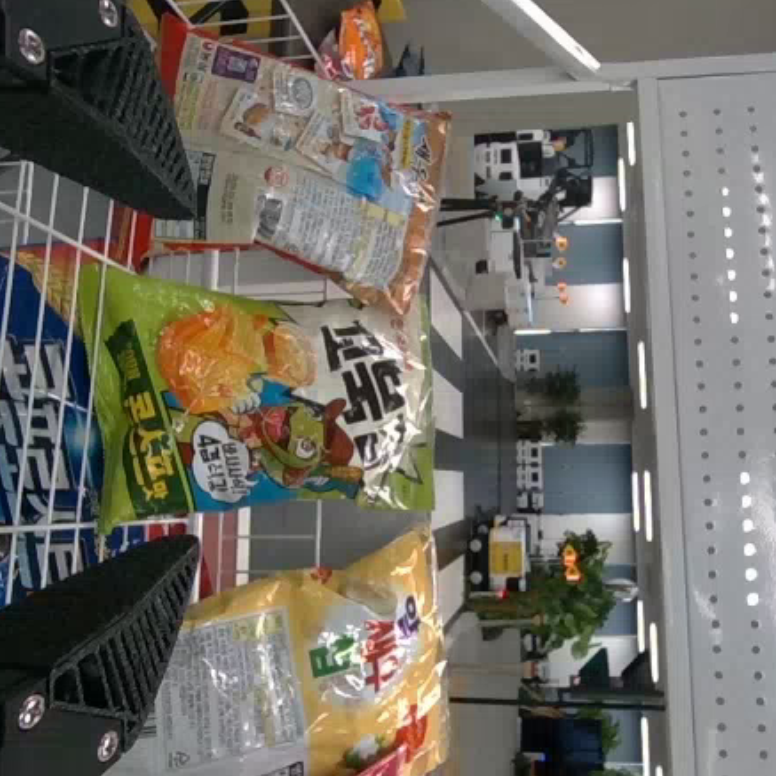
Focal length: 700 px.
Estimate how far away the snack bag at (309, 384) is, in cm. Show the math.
True size ≈ 21.9 cm
Endpoints: (97, 399), (428, 377)
Size in pixels = √((428 - 97)² + (399 - 377)²) = 332 px
Depth = focal length × true size / size in pixels = 700 × 21.9 / 332 = 46.2 cm
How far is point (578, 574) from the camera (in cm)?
748.7
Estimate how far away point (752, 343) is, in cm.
49.0
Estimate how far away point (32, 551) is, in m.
0.437
